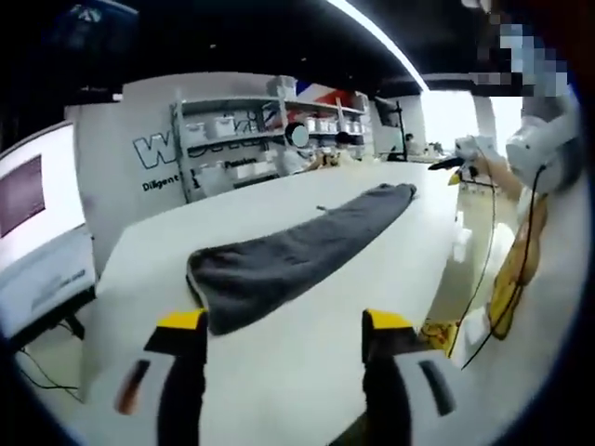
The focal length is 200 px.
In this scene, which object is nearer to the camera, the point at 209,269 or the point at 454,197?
the point at 209,269

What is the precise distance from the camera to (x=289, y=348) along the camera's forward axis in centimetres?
17.0

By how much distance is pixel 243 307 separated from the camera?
0.690ft

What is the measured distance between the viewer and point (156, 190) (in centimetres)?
212.9

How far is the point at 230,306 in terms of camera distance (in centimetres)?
20.3

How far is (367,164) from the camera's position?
1.57m

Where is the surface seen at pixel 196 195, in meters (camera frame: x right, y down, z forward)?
(-1.174, -0.332, 2.170)

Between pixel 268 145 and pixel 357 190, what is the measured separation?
2795 millimetres

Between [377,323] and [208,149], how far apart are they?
2.97 m

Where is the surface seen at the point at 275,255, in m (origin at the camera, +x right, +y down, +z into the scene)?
(-0.029, 0.053, 0.322)

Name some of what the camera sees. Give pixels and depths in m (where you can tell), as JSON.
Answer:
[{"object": "dark grey towel", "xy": [279, 260], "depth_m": 0.309}, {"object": "white table", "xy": [372, 278], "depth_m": 0.255}, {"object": "screen", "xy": [37, 214]}]

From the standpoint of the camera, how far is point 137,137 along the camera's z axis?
1755 mm

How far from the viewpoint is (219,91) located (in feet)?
7.91

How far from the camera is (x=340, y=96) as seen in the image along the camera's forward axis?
424.8 cm

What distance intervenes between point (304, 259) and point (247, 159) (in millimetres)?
3005

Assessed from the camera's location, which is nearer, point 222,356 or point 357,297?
point 222,356

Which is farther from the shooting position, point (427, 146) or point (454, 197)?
point (427, 146)

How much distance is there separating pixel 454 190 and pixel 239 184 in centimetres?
249.8
